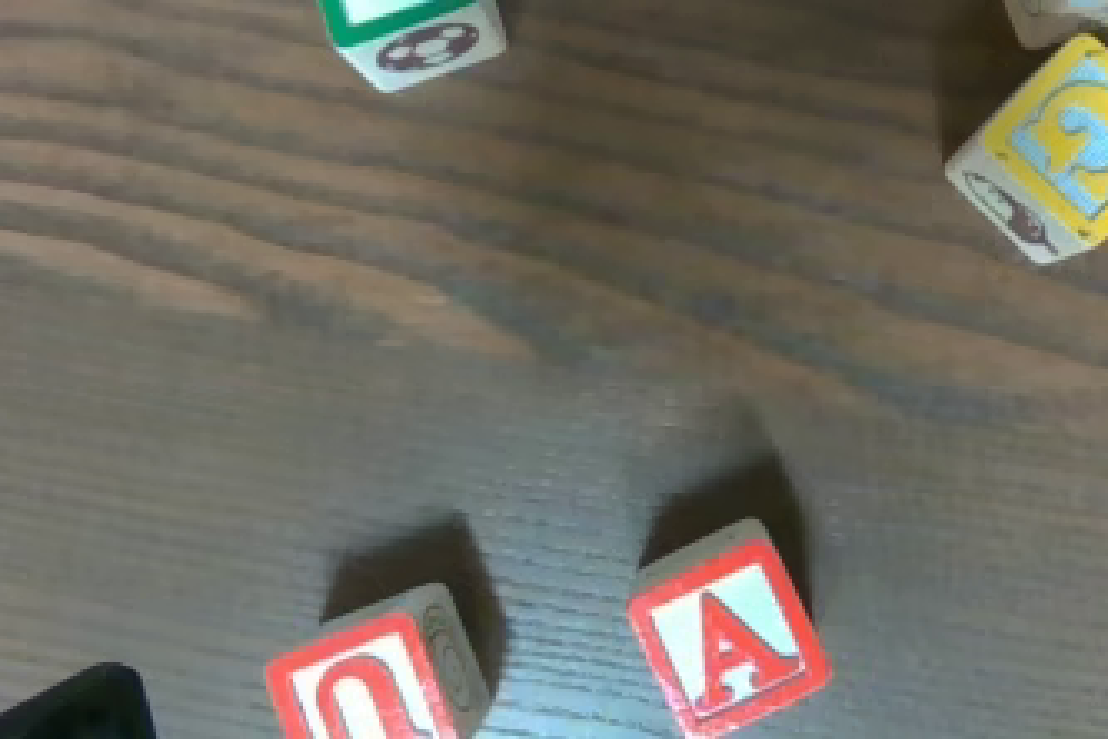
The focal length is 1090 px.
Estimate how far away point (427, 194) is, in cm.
23.3
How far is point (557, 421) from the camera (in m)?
0.230
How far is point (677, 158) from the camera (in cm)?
23.2
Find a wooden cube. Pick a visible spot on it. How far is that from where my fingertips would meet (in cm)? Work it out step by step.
Where the fingertips would meet: at (663, 730), depth ≈ 9.5 cm
Wooden cube: at (380, 690), depth ≈ 19.9 cm
Forward = object depth - fingertip depth = 19.9 - 9.5 = 10.4 cm
Right of the fingertips ≈ -5.3 cm
Down from the fingertips ≈ 3.0 cm
Total distance = sqrt(forward^2 + right^2 + down^2) = sqrt(10.4^2 + (-5.3)^2 + 3.0^2) = 12.1 cm
